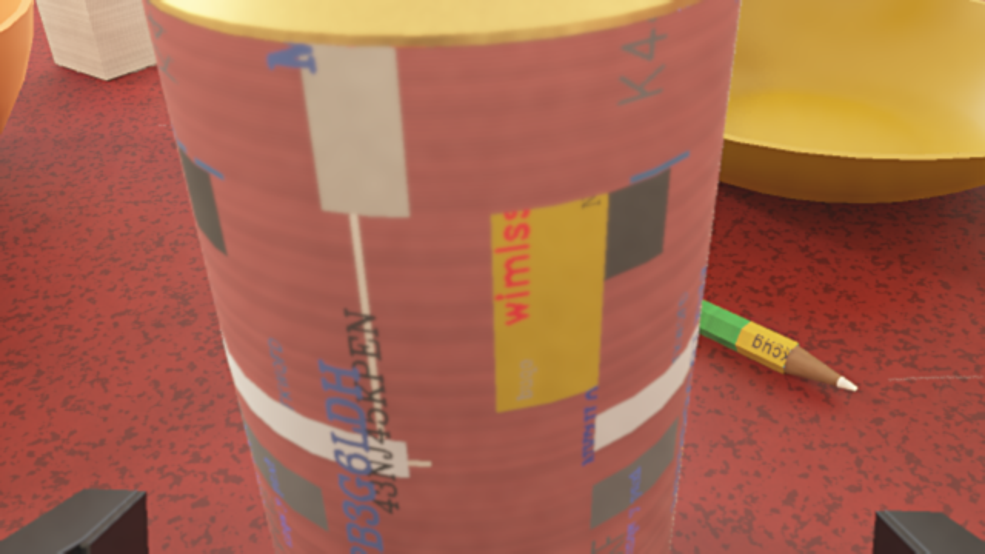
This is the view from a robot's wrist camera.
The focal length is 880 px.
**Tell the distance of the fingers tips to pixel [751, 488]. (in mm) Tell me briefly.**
78 millimeters away.

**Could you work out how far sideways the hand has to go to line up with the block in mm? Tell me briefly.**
Around 183 millimeters left.

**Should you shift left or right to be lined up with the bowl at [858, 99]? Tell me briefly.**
Looks like right.

